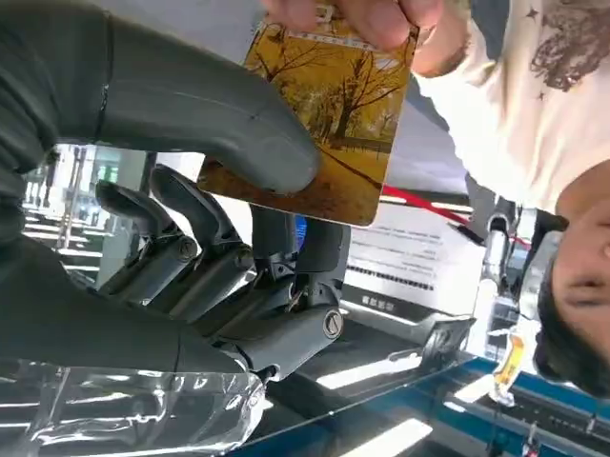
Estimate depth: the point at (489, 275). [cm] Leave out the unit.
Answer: 180.2
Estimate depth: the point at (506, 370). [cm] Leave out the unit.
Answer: 154.7
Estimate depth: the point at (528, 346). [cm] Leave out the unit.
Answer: 152.2
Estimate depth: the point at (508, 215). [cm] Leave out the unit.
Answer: 177.9
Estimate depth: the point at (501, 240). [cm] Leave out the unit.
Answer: 177.6
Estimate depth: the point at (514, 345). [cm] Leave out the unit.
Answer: 154.7
